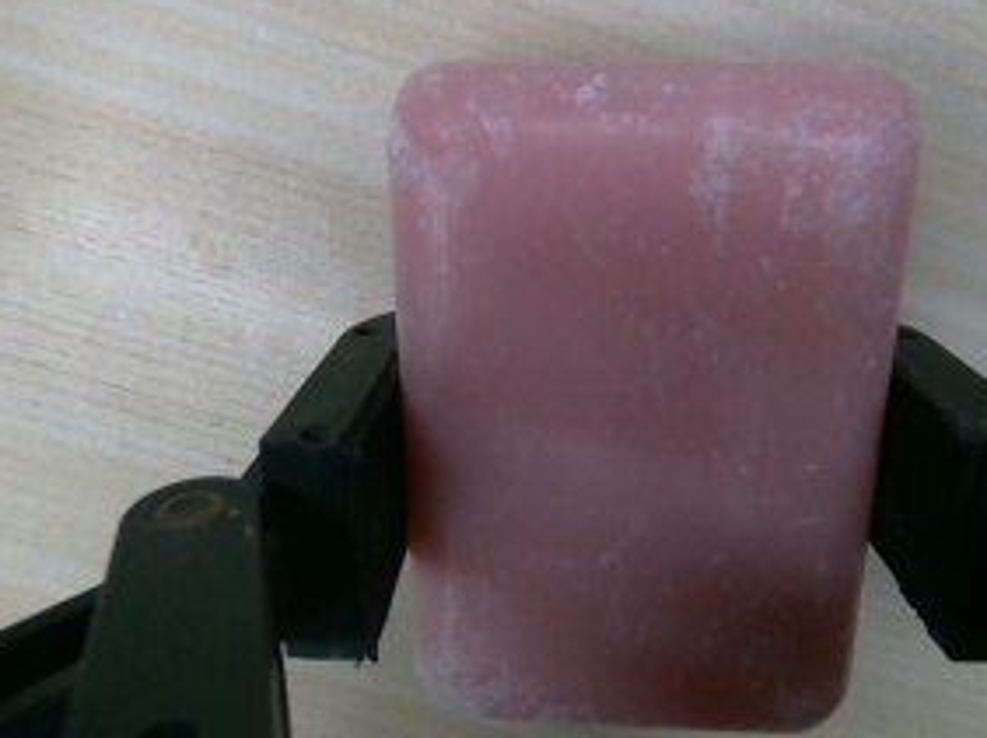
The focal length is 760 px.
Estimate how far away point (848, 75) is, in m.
0.069
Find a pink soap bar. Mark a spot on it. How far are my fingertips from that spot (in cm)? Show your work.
Where the fingertips would meet: pixel (622, 362), depth ≈ 11.2 cm
Pink soap bar: pixel (652, 208), depth ≈ 6.9 cm
Forward = object depth − fingertip depth = 6.9 − 11.2 = -4.3 cm
Right of the fingertips ≈ -0.1 cm
Down from the fingertips ≈ -1.6 cm
Straight-line distance = √(forward² + right² + down²) = √((-4.3)² + (-0.1)² + (-1.6)²) = 4.6 cm
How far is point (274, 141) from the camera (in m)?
0.102
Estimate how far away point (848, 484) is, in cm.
7.7
